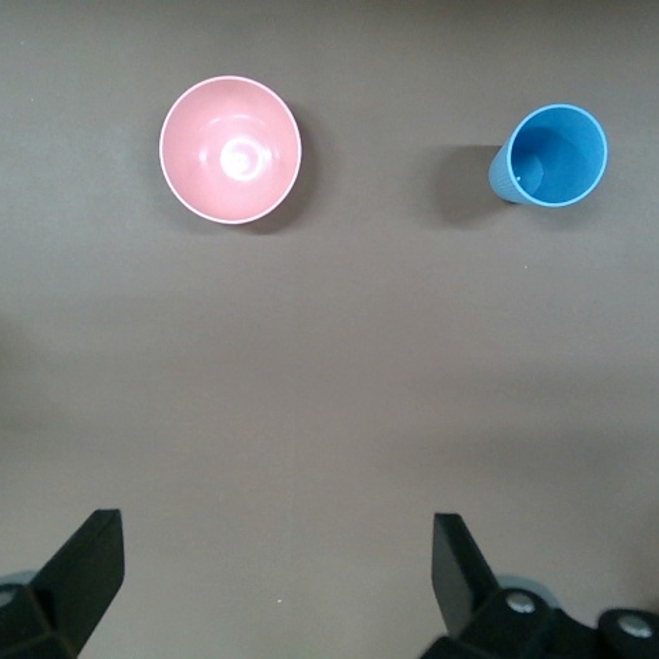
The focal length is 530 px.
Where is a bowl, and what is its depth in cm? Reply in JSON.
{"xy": [229, 144], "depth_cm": 53.8}
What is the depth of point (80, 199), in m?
0.566
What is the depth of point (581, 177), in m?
0.466
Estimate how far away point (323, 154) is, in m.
0.548
